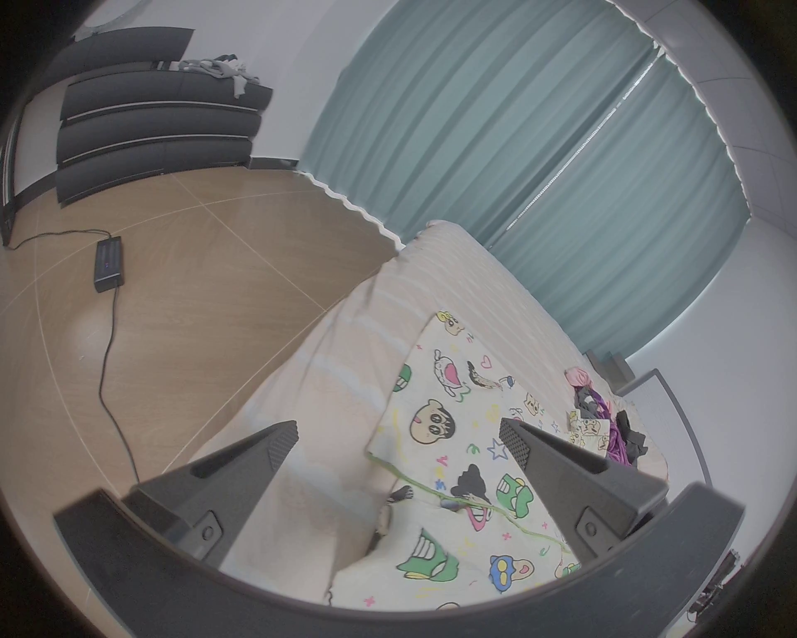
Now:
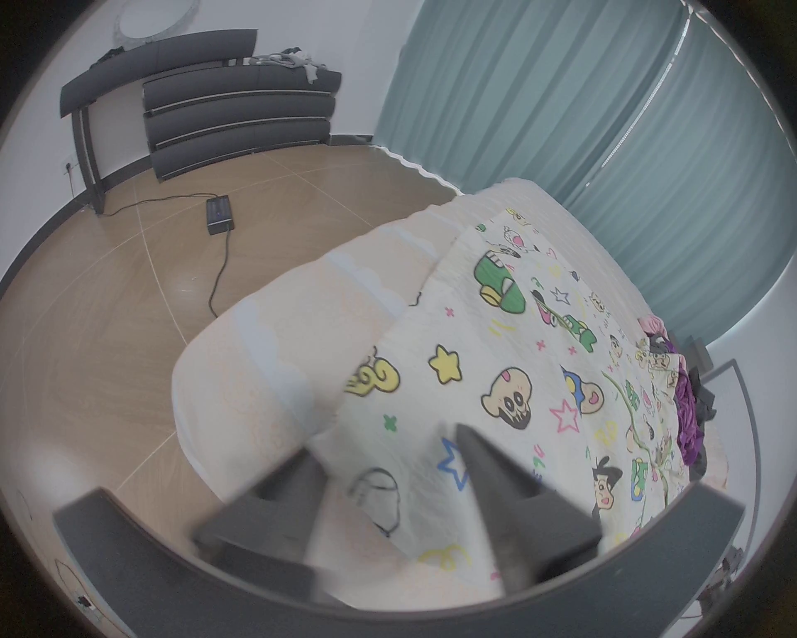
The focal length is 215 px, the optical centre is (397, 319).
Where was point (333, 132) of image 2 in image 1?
[254, 154]
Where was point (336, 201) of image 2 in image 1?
[245, 242]
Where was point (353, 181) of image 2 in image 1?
[267, 215]
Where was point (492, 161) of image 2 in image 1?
[419, 198]
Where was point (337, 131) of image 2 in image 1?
[258, 154]
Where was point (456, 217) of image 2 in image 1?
[370, 364]
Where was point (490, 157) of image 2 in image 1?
[418, 193]
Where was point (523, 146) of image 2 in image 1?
[451, 184]
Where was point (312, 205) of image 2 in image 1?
[216, 249]
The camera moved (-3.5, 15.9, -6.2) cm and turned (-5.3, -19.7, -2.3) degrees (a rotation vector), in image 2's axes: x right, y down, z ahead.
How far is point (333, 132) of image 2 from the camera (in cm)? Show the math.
In image 1: (254, 154)
Lens distortion: too large to triangulate
Depth ≈ 127.4 cm
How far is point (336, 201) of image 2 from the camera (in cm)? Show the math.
In image 1: (245, 242)
Lens distortion: too large to triangulate
Depth ≈ 93.0 cm
